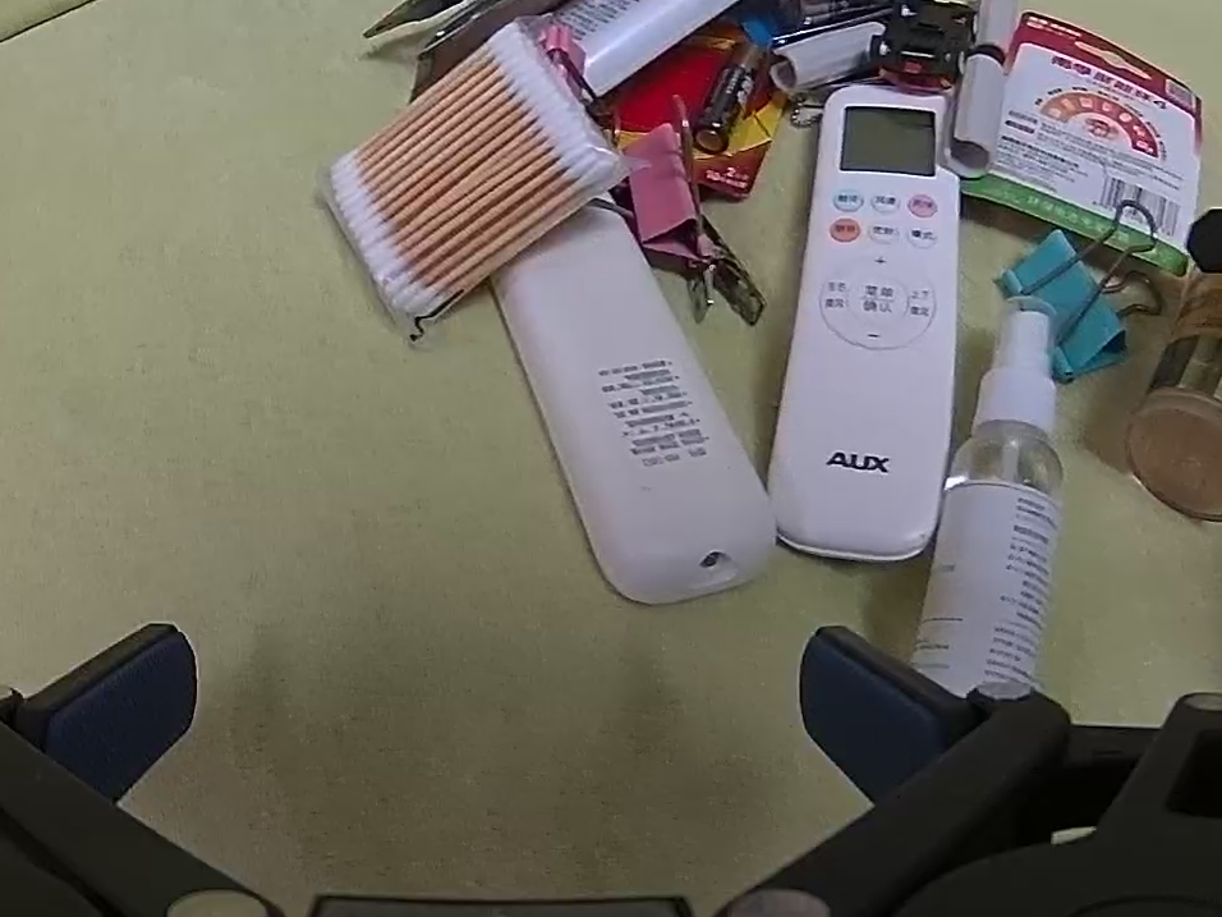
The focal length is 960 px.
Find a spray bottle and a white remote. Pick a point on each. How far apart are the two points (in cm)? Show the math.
Spray bottle: pixel (996, 500), depth: about 20.1 cm
White remote: pixel (626, 411), depth: about 23.2 cm
Offset across the image: about 8.7 cm
Depth offset = 23.2 - 20.1 = 3.1 cm
Distance = sqrt(offset across the image^2 + depth offset^2) = sqrt(8.7^2 + 3.1^2) = 9.2 cm
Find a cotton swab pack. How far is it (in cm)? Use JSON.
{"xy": [474, 178], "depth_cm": 24.7}
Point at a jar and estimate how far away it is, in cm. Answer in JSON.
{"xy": [1214, 397], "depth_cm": 18.3}
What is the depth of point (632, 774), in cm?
19.4
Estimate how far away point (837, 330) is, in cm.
24.6
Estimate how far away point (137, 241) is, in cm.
29.1
